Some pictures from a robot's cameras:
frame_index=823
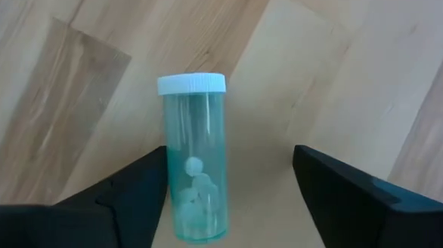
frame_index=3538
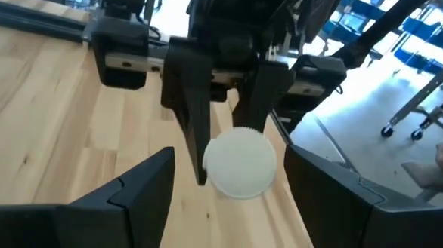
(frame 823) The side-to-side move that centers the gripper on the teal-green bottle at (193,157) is 15 mm to the left.
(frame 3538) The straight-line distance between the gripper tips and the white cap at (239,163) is 24 mm.
